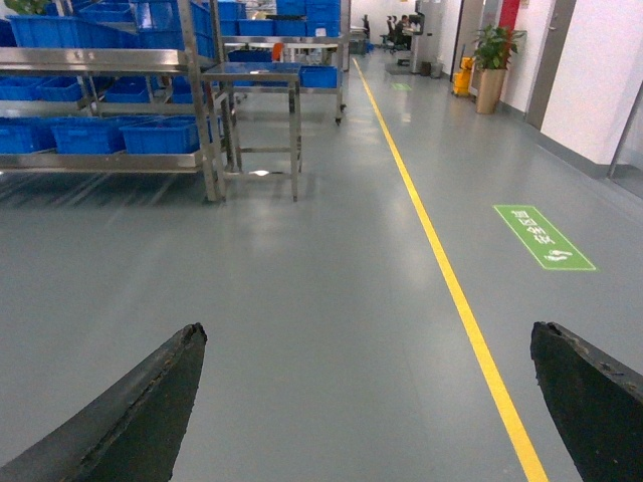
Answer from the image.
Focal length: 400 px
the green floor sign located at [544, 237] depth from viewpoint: 2.25 m.
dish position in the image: Not in the image.
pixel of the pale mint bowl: Not in the image.
